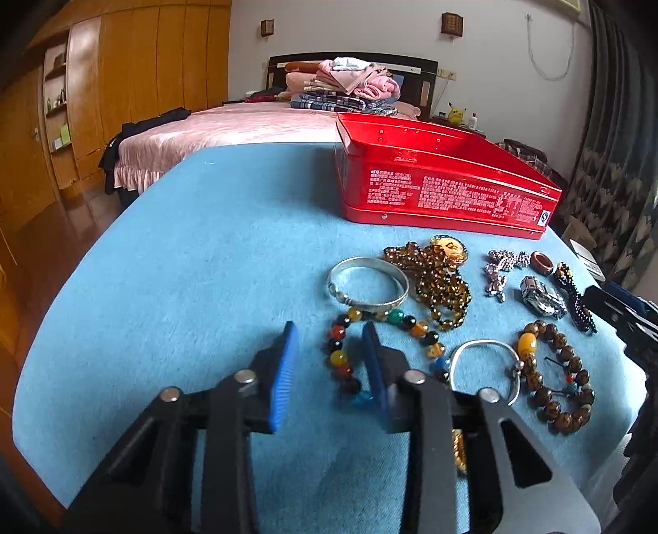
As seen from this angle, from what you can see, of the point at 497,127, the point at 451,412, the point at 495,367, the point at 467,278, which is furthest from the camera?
the point at 497,127

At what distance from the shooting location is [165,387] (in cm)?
9.4

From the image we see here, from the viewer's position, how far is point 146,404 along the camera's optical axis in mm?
84

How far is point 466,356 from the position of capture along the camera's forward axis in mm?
119

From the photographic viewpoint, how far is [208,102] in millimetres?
2644

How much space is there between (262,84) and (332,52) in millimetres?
1068

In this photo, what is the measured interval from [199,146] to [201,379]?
32.15 inches

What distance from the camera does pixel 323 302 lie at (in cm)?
14.4

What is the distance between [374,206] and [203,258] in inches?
5.45

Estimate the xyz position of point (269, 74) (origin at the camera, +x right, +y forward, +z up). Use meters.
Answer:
(-0.758, 2.374, 2.412)

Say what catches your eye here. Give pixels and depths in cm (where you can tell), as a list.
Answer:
- silver bangle [368,288]
- open red tin [444,180]: 18.2 cm
- amber bead necklace [440,284]
- multicoloured bead bracelet [338,332]
- blue bench [198,254]: 16.9 cm

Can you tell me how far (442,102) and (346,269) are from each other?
2472 mm

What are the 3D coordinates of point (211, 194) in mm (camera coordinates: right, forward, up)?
(-129, 246, 82)

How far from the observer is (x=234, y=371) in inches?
4.19

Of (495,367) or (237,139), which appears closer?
(495,367)

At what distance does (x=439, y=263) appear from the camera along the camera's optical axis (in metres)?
0.16

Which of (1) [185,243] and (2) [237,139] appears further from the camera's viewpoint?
(2) [237,139]

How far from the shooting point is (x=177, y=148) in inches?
28.88
